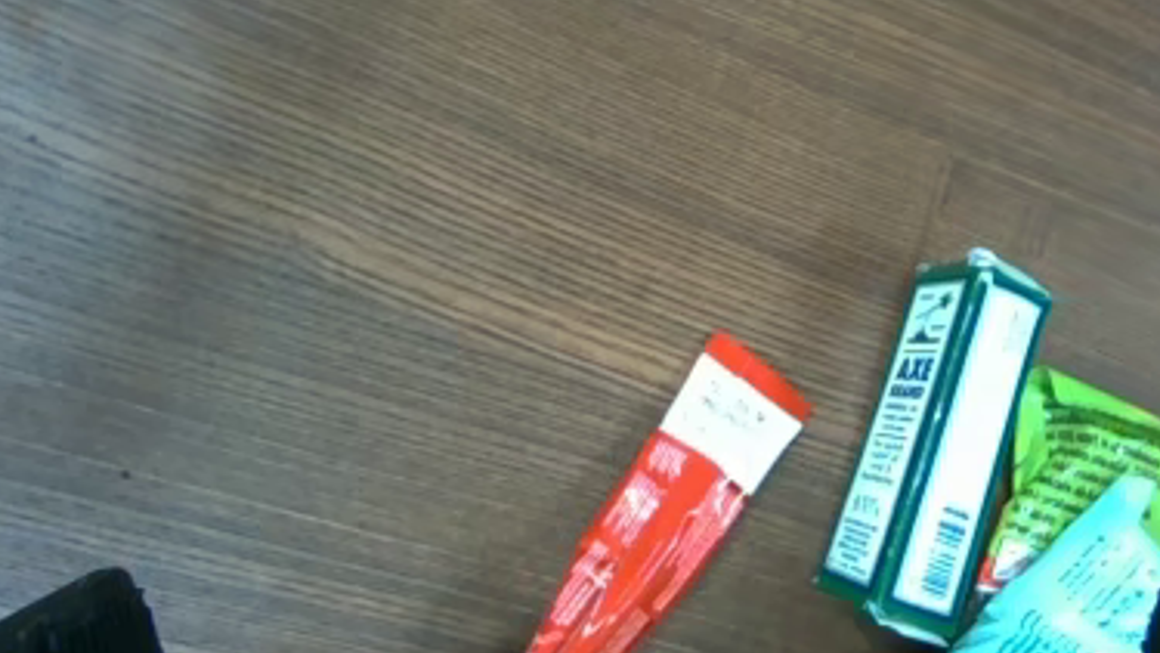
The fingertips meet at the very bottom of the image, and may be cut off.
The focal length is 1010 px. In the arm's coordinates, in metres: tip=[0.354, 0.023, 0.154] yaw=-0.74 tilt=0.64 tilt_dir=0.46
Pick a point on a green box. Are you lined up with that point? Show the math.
Green box: at (907, 546)
Spot straight below the gripper: (481, 487)
Error right in the picture ≈ 0.101 m
Error up in the picture ≈ -0.013 m
Picture right, in the arm's axes = (cos(yaw), sin(yaw)) = (cos(-0.74), sin(-0.74)) = (0.738, -0.674)
Picture up, in the arm's axes = (-sin(yaw), cos(yaw)) = (0.674, 0.738)
Move = error right * picture right + error up * picture up = 0.101 * (0.738, -0.674) + (-0.013) * (0.674, 0.738) = (0.066, -0.078) m
New position = tip + move = (0.354, 0.023) + (0.066, -0.078) = (0.420, -0.055) m
Length of the move = sqrt(0.066^2 + (-0.078)^2) = 0.102 m
Lined up (within 0.02 m)? 0.102 >= 0.02, so no
